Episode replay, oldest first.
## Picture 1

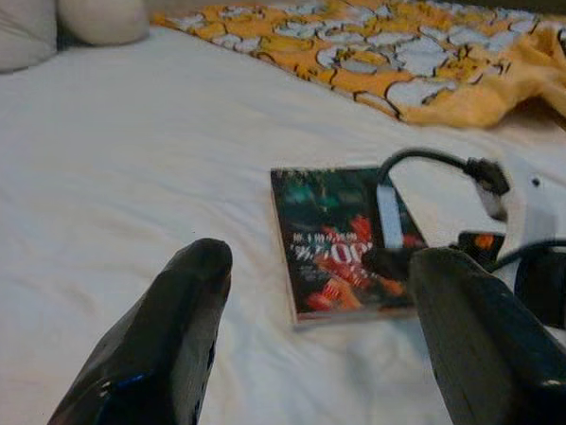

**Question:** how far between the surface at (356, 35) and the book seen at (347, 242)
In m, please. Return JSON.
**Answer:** {"estimate_m": 0.788}

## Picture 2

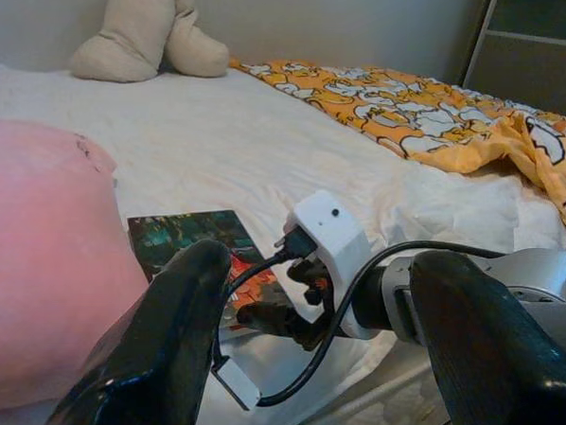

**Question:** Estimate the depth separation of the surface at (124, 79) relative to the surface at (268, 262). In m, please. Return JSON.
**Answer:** {"estimate_m": 0.854}

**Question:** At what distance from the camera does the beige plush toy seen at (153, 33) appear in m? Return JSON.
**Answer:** {"estimate_m": 1.188}

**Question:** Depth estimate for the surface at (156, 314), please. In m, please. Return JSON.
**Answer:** {"estimate_m": 0.067}

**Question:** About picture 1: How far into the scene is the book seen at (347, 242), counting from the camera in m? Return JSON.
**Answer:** {"estimate_m": 0.375}

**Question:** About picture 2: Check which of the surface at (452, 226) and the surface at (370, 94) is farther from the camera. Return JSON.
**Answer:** {"estimate": "surface at (370, 94)"}

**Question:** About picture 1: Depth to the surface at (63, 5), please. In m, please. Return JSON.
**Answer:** {"estimate_m": 0.935}

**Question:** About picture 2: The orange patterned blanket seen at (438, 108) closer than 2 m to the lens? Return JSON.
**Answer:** {"estimate": true}

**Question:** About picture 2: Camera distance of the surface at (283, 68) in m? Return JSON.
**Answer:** {"estimate_m": 1.481}

